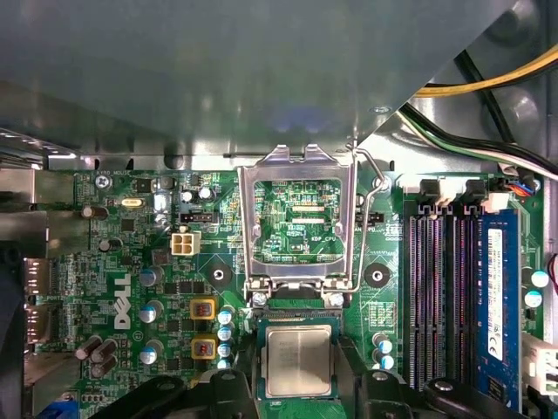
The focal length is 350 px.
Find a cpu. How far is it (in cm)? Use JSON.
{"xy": [298, 360], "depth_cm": 15.5}
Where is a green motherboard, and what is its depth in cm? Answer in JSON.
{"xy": [123, 227], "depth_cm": 16.6}
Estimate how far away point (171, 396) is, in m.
0.096
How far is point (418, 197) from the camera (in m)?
0.158
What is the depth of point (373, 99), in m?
0.090
